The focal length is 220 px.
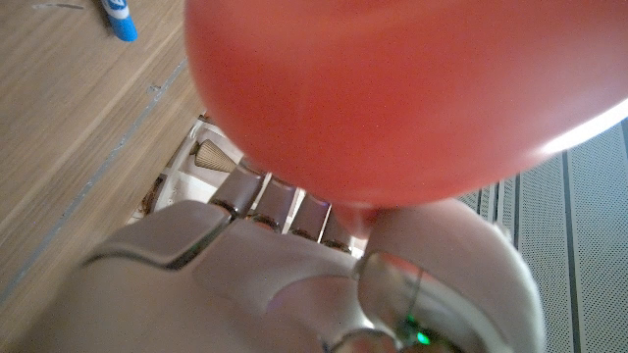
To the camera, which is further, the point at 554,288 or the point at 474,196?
the point at 474,196

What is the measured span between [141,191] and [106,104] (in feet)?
1.000

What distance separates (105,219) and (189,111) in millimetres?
268

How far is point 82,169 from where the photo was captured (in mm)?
269

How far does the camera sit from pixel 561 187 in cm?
116.4

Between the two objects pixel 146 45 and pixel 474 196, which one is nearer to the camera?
pixel 146 45

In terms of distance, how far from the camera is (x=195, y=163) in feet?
1.942

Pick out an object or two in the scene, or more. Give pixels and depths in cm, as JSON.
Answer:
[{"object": "blue marker", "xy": [116, 20], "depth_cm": 19.0}]

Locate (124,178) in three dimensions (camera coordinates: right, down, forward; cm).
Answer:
(-33.8, -0.9, 38.1)

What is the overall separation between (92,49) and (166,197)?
1.383ft

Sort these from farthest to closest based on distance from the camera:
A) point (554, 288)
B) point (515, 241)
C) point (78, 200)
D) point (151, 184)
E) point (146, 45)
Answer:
1. point (515, 241)
2. point (554, 288)
3. point (151, 184)
4. point (78, 200)
5. point (146, 45)

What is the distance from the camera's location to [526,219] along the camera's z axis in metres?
1.227

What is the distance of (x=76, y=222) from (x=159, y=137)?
0.185 m

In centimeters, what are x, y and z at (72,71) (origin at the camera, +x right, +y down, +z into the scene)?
(-21.4, -9.1, 19.0)

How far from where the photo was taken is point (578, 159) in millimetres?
1149

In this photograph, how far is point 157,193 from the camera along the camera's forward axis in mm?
548

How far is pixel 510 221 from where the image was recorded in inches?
50.06

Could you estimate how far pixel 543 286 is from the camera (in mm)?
1090
